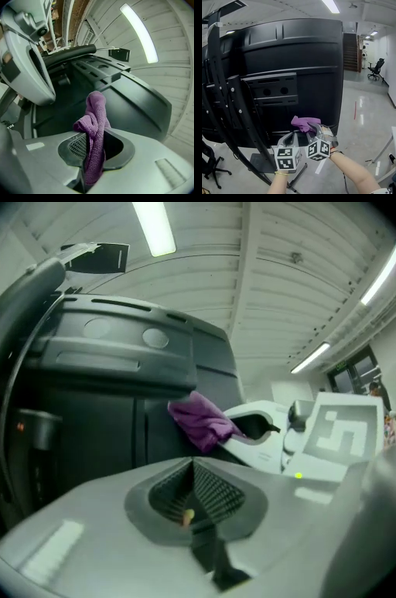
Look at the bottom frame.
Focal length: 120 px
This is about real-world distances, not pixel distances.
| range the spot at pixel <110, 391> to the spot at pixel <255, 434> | 19.4 centimeters |
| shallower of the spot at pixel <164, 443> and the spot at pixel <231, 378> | the spot at pixel <164, 443> |
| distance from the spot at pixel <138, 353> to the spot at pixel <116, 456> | 13.9 centimeters |
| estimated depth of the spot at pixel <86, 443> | 11.4 centimeters |
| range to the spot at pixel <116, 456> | 13.0 centimeters |
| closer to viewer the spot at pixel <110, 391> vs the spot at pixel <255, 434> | the spot at pixel <110, 391> |
